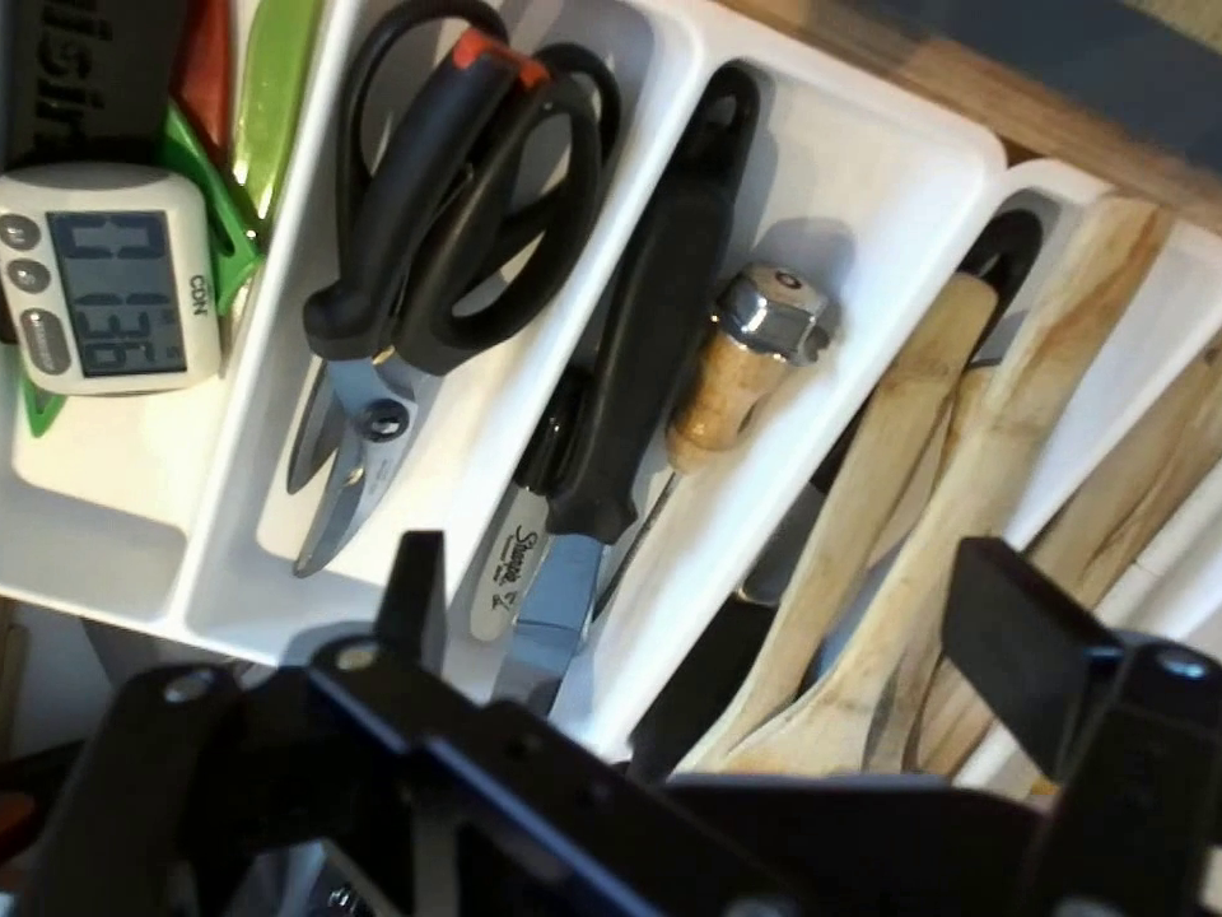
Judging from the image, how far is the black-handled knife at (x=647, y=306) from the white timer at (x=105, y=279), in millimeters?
roughly 174 mm
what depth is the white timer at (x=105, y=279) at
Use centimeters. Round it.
roughly 30 cm
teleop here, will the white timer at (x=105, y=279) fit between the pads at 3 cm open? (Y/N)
N
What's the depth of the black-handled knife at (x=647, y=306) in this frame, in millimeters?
roughly 303 mm
